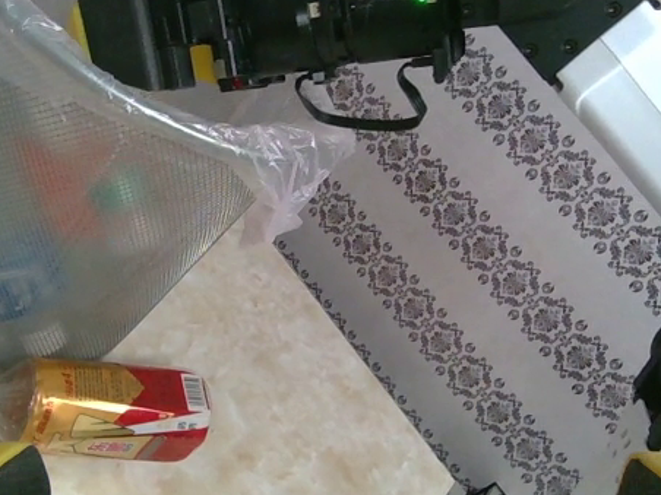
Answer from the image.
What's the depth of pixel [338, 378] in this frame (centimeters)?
70.6cm from the camera.
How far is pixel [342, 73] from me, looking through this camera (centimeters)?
It's 82.7cm away.
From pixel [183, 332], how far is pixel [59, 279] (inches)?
I'd say 8.8in.
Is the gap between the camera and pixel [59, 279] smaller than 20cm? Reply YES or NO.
NO
